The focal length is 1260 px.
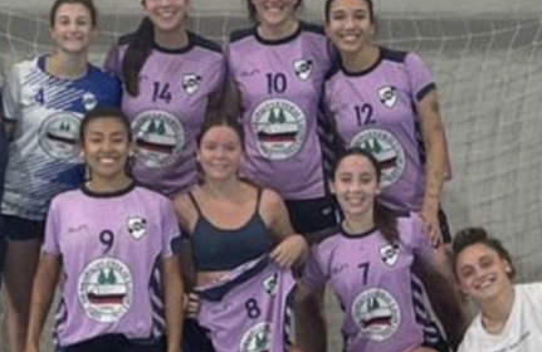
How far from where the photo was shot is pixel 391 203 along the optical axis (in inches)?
163

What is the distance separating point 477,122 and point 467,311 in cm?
89

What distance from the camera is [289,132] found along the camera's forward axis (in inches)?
160

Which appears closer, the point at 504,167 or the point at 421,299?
the point at 421,299

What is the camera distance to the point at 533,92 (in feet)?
16.0

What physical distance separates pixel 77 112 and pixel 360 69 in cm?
91

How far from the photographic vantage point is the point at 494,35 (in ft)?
15.9

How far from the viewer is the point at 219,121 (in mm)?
3913

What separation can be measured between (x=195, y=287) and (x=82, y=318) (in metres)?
0.37

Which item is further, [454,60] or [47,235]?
[454,60]

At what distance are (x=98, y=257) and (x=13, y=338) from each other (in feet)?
2.05

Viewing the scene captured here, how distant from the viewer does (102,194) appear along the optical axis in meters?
3.92

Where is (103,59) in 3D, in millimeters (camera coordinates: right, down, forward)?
(-638, -443, 4810)

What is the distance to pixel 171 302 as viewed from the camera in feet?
13.0

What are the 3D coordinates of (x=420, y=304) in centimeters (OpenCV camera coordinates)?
(48, 41, 406)

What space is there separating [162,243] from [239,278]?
27 centimetres

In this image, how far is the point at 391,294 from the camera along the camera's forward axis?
156 inches

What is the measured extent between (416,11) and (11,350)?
2.00 metres

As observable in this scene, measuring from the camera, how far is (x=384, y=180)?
162 inches

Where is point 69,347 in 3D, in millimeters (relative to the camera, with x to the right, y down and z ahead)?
(-627, 535, 3923)

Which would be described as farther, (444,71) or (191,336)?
(444,71)
